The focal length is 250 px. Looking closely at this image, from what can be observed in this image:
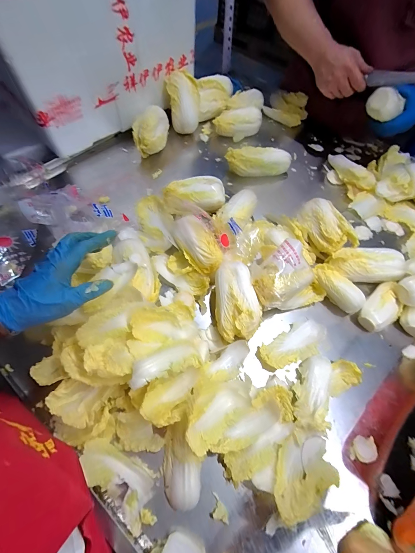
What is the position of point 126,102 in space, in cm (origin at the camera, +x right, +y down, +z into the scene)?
(-21.8, -46.6, 67.3)

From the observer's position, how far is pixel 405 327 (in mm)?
473

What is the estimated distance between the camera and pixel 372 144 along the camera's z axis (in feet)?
2.517

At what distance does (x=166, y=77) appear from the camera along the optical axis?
0.676m

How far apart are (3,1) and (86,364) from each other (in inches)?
23.34

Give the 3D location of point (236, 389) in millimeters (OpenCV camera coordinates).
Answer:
(45, 179, 397)

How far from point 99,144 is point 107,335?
0.587m

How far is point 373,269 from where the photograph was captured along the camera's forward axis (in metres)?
0.488

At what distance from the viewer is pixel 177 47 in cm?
62.9

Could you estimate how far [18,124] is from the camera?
74.6 cm

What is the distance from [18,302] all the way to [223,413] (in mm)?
316

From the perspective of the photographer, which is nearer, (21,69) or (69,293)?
(69,293)

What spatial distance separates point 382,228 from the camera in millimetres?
615

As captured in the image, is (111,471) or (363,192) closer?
(111,471)

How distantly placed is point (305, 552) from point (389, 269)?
0.468 metres

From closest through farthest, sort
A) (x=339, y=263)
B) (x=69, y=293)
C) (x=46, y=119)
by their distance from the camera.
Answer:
(x=69, y=293) < (x=339, y=263) < (x=46, y=119)

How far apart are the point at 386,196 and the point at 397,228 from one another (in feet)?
0.284

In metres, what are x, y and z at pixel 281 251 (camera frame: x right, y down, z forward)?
(0.133, -0.044, 0.451)

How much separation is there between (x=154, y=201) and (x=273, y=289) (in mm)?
331

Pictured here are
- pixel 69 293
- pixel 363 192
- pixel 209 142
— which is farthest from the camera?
pixel 209 142

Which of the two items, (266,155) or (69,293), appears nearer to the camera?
(69,293)

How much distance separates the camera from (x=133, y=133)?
0.655m

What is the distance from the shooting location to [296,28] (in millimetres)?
579
